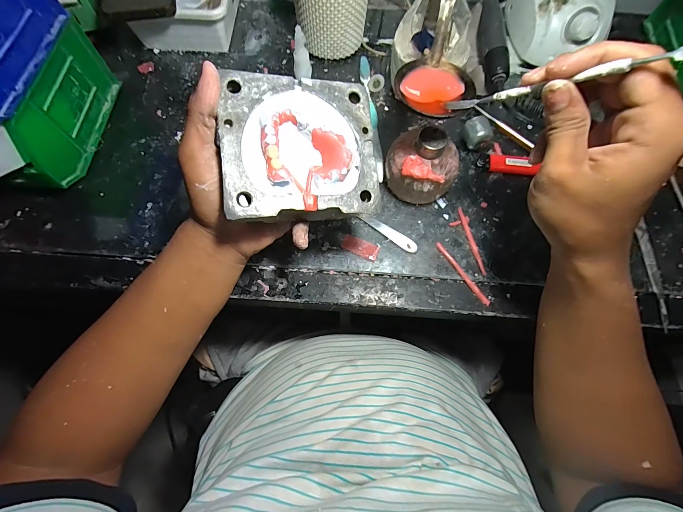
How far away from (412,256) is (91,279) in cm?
32.8

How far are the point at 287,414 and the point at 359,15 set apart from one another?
1.525ft

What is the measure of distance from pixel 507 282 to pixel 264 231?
10.00 inches

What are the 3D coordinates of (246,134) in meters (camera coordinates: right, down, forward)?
(-0.073, -0.094, 0.243)

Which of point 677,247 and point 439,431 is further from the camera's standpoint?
point 677,247

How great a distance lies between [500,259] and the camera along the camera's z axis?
1.111 feet

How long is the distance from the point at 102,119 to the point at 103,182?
87 millimetres

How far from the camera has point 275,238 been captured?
11.52 inches

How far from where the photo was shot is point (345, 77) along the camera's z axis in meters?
0.422

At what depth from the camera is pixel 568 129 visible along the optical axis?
20.9 centimetres

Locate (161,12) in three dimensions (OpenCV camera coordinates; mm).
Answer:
(-203, -274, 355)

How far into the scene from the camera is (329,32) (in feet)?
1.284

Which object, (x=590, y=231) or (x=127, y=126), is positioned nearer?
(x=590, y=231)

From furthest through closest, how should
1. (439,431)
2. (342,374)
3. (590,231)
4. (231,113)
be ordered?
(342,374) > (439,431) > (231,113) > (590,231)

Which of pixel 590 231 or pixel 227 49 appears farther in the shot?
pixel 227 49

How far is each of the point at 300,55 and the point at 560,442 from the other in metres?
0.475

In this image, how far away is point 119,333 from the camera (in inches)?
10.22

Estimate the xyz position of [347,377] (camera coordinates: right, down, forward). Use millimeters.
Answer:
(7, 122, 317)

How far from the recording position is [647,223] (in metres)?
0.352

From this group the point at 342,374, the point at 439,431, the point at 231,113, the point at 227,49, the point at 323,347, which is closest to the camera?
the point at 231,113

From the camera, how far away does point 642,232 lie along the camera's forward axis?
0.346 m

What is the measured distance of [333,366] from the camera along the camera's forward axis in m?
0.331

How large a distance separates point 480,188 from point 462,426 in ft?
0.842
